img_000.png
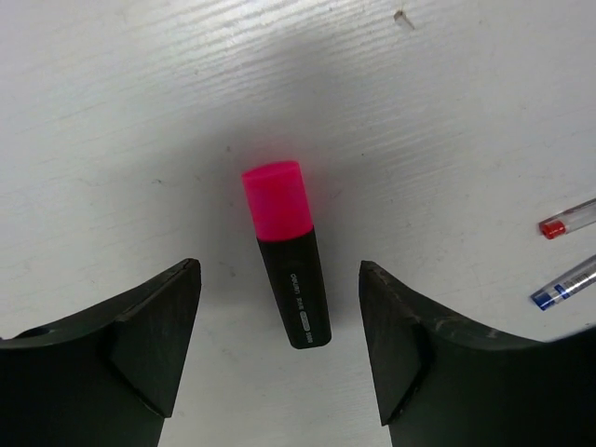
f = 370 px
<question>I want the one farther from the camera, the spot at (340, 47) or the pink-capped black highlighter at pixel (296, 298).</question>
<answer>pink-capped black highlighter at pixel (296, 298)</answer>
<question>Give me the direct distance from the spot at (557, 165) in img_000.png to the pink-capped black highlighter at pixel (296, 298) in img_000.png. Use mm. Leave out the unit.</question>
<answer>139</answer>
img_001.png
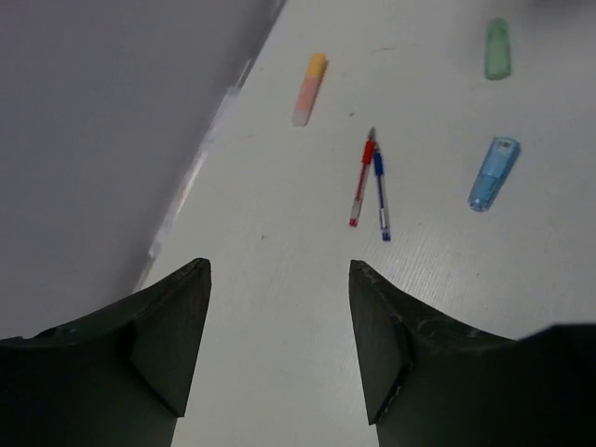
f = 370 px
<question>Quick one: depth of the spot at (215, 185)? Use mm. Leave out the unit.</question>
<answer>568</answer>
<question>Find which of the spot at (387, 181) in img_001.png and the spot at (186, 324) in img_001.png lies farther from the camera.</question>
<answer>spot at (387, 181) in img_001.png</answer>
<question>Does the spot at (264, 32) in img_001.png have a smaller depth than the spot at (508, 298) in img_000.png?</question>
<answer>Nope</answer>
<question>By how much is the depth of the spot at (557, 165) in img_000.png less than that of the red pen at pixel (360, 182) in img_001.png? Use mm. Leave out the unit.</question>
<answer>287</answer>
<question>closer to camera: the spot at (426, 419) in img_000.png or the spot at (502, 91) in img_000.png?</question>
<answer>spot at (426, 419) in img_000.png</answer>
